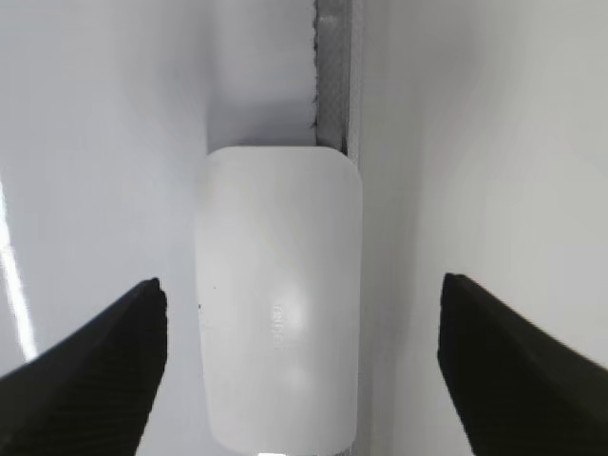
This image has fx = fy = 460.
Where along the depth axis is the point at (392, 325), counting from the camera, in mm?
Approximately 236 mm.
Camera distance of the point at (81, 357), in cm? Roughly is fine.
The camera is 8 cm from the point at (81, 357).
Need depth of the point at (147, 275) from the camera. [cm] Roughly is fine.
Around 22 cm.
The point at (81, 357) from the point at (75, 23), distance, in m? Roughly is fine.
My estimate is 0.16 m.
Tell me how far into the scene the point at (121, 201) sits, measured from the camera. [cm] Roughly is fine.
I'd estimate 21 cm.
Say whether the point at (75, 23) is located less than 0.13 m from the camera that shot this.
No.
